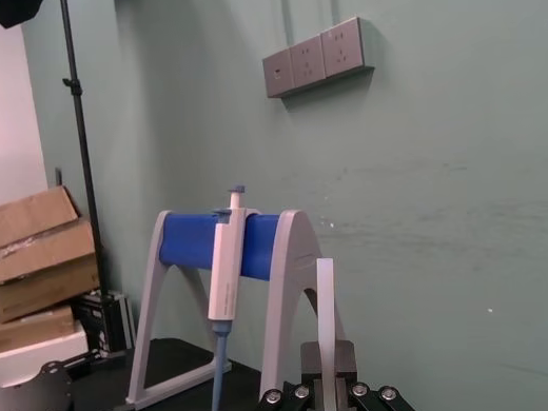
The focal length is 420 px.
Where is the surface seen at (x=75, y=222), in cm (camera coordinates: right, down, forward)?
(-81.8, 7.2, 176.3)

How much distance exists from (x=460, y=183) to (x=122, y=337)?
1.434 meters

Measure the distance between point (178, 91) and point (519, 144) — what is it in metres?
0.971

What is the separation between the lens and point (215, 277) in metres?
0.450

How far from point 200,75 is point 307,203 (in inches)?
20.17

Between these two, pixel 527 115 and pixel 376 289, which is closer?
pixel 527 115

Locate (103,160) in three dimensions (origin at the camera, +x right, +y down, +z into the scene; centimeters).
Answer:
(-70.4, -18.6, 176.6)

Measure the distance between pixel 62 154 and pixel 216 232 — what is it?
2.001m

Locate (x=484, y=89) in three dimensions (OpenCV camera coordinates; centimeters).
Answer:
(32.2, -17.9, 61.1)

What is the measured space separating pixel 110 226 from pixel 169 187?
575 mm

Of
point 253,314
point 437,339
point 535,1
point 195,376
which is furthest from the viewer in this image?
point 253,314

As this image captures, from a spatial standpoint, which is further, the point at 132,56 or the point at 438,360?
the point at 132,56

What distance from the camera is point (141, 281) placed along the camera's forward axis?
5.370ft

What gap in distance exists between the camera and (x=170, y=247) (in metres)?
0.602

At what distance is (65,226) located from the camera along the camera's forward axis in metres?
1.742

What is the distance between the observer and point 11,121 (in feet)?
7.786

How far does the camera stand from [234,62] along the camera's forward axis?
41.27 inches

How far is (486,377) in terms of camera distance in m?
0.664

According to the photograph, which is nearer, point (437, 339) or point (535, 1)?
point (535, 1)

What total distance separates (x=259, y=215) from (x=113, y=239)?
149.5cm

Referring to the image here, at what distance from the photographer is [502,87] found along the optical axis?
0.592 meters

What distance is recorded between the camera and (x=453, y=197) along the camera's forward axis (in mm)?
669

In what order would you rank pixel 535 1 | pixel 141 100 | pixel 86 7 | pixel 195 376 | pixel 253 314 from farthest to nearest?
pixel 86 7, pixel 141 100, pixel 253 314, pixel 195 376, pixel 535 1
